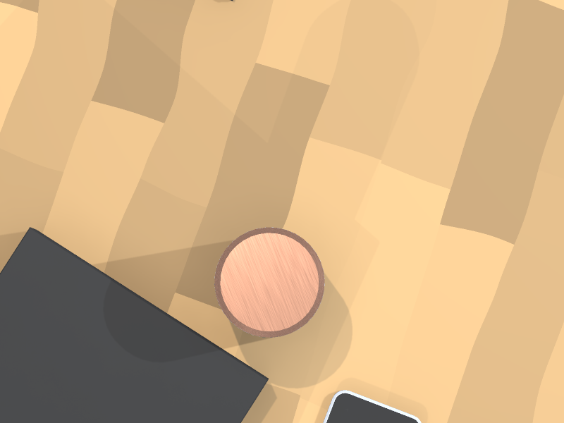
**Estimate the distance between the camera and the can at pixel [269, 282].**
Somewhere near 1.3 m.

**quick q: pixel [36, 319] under 2 m from the cam? Answer yes or no.**
yes

**Guess how far pixel [180, 144] is from the lens.**
Maybe 1.5 m.

**Is pixel [326, 301] in excess of 0.64 m from the lens? Answer yes or no.**
yes

**Determine whether pixel [173, 366] is located at a distance greater than 2.5 m from the camera. Answer yes or no.**
no

**I want to know how far pixel [56, 319] is from the camera.**
I'd say 1.4 m.

